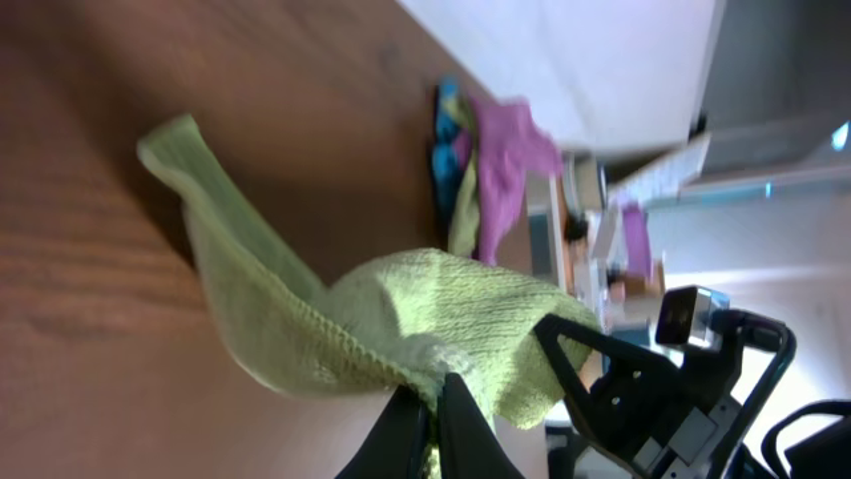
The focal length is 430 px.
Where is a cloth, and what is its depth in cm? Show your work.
Pixel: (427, 314)
Endpoints: (189, 233), (554, 403)
Size in pixels = √((554 − 189)² + (403 − 233)²) = 403 px
Physical size ≈ 24.6 cm
Distance from the camera = focal length × physical size ÷ size in pixels = 430 × 24.6 ÷ 403 = 26.2 cm
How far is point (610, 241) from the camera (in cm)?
133.2
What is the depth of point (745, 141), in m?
1.73
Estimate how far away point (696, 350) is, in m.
0.27
